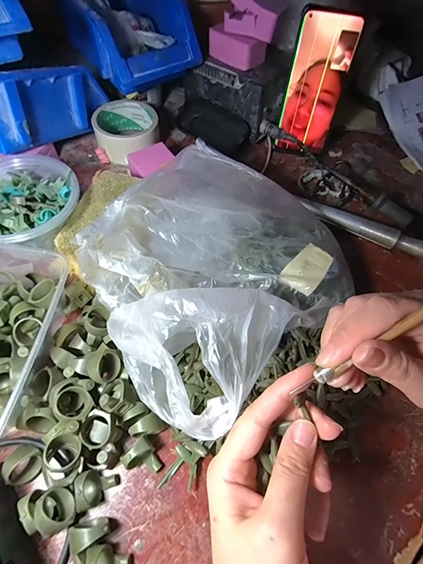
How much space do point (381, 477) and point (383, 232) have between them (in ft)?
0.851

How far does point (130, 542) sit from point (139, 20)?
1.841 ft

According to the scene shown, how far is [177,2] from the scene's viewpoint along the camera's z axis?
37.1 centimetres

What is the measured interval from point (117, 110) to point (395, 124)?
1.438 feet

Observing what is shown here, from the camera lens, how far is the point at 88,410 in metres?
0.232

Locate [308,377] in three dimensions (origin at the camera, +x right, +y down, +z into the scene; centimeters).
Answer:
(5.9, 5.8, 18.4)

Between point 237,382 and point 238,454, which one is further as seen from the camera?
point 237,382

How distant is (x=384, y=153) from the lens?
47.5 centimetres

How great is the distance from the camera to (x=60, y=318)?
0.303m

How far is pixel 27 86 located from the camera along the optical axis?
334 mm

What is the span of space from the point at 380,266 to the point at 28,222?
0.396 metres

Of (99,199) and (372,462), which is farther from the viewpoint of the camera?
(99,199)

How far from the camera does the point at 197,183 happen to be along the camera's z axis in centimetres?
28.4

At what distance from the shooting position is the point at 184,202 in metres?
0.267

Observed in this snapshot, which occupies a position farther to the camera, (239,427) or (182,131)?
(182,131)

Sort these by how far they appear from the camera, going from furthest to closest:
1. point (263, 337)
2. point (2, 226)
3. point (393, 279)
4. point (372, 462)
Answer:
point (393, 279)
point (2, 226)
point (372, 462)
point (263, 337)

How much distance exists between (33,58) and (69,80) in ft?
0.657

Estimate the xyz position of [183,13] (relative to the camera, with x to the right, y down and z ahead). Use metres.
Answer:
(-0.035, -0.332, 0.372)

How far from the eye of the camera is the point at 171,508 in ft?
0.771

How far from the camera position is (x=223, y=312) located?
209 millimetres

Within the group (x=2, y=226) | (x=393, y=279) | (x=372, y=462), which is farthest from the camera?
(x=393, y=279)

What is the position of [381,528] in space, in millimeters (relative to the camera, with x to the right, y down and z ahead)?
(134, 193, 236)

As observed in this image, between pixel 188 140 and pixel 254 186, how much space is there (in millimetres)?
203
